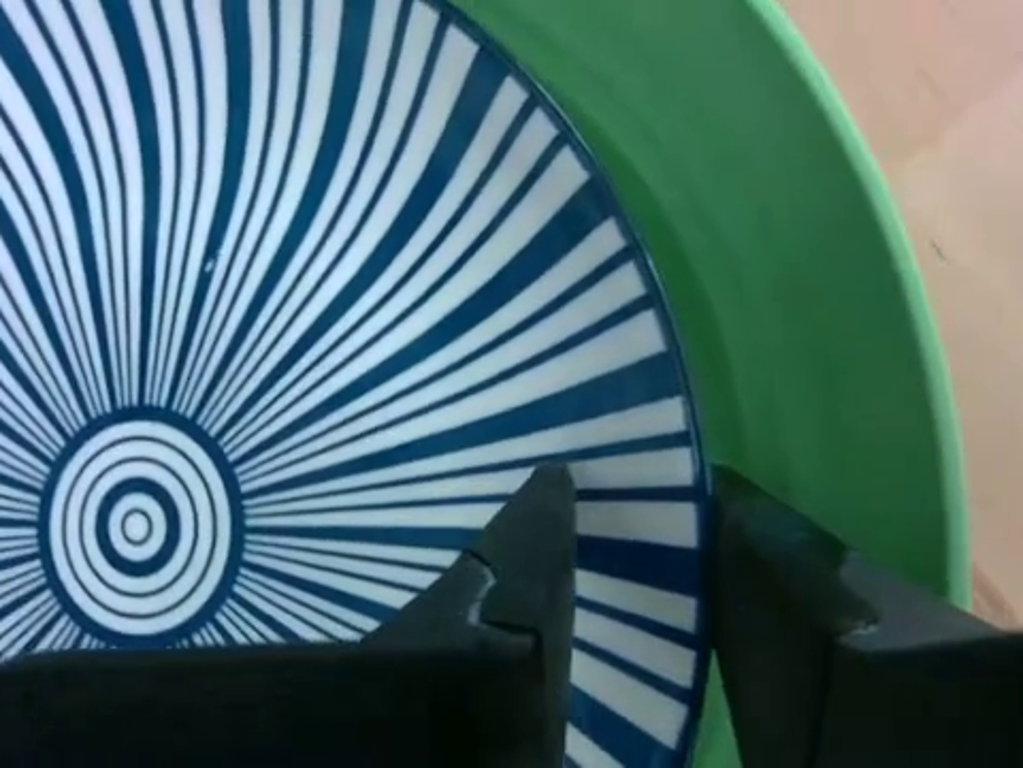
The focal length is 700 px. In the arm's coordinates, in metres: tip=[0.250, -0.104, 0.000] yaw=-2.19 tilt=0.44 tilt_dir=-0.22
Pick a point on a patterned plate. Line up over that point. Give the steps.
Patterned plate: at (288, 295)
Where the gripper would land: (664, 497)
Gap right in the image ~ -0.065 m
Gap up in the image ~ 0.032 m
Image right, in the arm's axes = (cos(yaw), sin(yaw)) = (cos(-2.19), sin(-2.19)) = (-0.580, -0.814)
Image up, in the arm's axes = (-sin(yaw), cos(yaw)) = (0.814, -0.580)
Move = gap right * image right + gap up * image up = -0.065 * (-0.580, -0.814) + 0.032 * (0.814, -0.580) = (0.064, 0.034) m
New position = tip + move = (0.250, -0.104) + (0.064, 0.034) = (0.314, -0.070) m
Length of the move = sqrt(0.064**2 + 0.034**2) = 0.072 m
Lined up before the move (within 0.02 m)? 0.072 >= 0.02, so no
